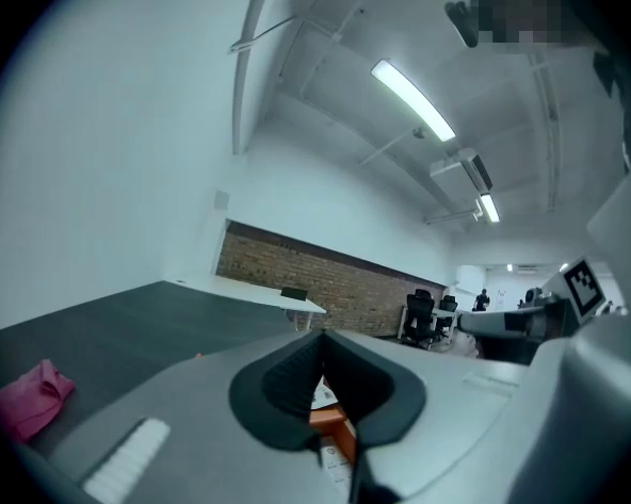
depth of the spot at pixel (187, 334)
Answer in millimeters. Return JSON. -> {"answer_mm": 388}
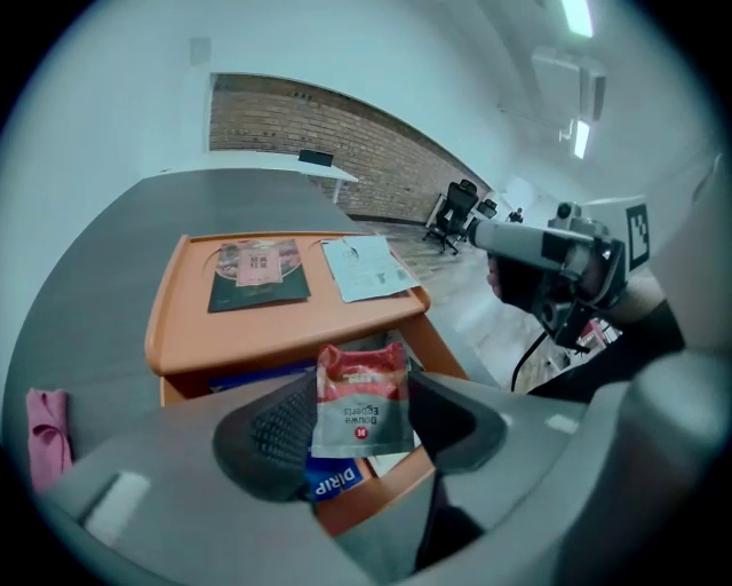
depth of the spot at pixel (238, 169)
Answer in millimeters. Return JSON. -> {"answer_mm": 584}
